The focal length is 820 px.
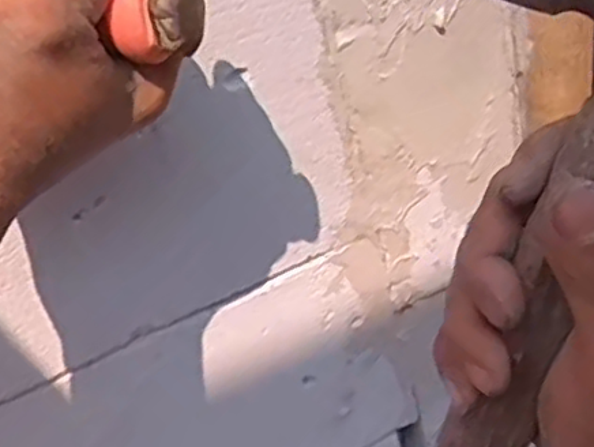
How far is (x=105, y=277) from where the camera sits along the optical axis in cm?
43.4

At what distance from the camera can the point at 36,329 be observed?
0.427 meters

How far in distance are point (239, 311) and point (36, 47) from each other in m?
0.264

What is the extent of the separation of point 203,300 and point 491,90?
0.196 meters

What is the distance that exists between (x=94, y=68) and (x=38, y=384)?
0.251 meters

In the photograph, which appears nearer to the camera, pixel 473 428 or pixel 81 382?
pixel 473 428

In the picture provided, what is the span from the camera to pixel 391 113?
1.412ft

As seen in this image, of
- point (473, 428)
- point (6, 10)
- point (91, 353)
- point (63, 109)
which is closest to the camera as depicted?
point (6, 10)

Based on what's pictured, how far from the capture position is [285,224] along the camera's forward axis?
17.73 inches

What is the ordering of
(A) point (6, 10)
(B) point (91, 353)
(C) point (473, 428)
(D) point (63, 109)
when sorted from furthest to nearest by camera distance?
(B) point (91, 353)
(C) point (473, 428)
(D) point (63, 109)
(A) point (6, 10)

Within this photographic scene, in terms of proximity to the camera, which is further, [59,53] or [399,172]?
[399,172]

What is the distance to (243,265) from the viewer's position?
45.9 cm

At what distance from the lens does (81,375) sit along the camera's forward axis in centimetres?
46.0

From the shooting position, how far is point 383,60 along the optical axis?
1.333 ft

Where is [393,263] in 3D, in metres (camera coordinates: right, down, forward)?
(0.058, 0.024, 0.494)

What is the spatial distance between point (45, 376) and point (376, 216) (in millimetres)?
194

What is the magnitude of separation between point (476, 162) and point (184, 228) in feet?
0.553

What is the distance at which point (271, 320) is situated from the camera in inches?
19.14

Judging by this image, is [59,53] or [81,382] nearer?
[59,53]

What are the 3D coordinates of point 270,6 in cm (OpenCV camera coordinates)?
(-1.1, -9.5, 36.7)

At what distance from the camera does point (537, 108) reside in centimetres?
44.9

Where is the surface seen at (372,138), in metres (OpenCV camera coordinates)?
(0.041, -0.045, 0.436)

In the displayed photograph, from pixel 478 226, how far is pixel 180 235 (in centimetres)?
21.6
